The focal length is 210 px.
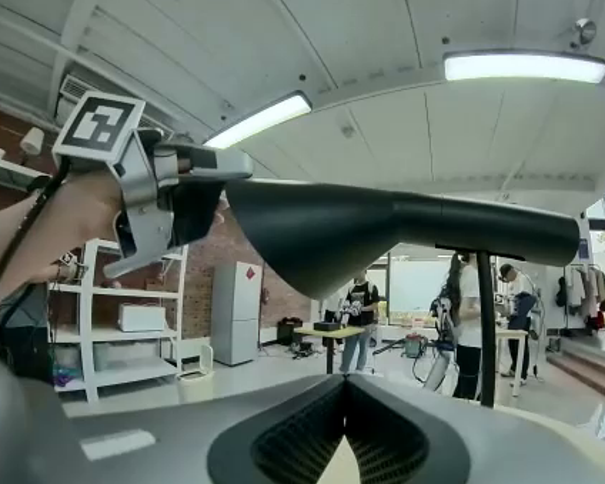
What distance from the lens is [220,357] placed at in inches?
101.73

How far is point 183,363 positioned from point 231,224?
208.2 centimetres

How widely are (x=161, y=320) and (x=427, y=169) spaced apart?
3.43 meters

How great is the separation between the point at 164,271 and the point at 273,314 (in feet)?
6.81

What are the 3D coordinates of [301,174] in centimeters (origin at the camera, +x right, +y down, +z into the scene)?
(-2.5, -94.7, 304.6)

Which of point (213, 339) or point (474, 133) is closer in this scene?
point (474, 133)

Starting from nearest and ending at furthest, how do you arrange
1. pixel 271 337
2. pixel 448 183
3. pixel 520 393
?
pixel 520 393, pixel 448 183, pixel 271 337

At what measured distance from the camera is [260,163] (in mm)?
2844

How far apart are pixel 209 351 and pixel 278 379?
3.572 ft

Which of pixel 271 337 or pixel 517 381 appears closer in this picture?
pixel 517 381

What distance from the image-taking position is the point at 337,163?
2.68 m

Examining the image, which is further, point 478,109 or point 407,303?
point 407,303

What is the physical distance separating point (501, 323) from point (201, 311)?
12.469 feet

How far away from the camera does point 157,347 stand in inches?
86.98

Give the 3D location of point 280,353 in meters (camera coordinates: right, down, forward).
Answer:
(-0.398, 1.729, 3.146)

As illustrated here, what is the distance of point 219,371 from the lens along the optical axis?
7.460 feet

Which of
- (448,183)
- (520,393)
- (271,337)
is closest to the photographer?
(520,393)

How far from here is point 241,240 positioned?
11.663 ft

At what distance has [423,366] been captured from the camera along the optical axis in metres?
2.45

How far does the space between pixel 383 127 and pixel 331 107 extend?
68.4 centimetres

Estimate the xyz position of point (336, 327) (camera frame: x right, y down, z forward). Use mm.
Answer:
(319, 858, 2027)

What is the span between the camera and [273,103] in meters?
1.46

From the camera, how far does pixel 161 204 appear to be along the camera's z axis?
181mm
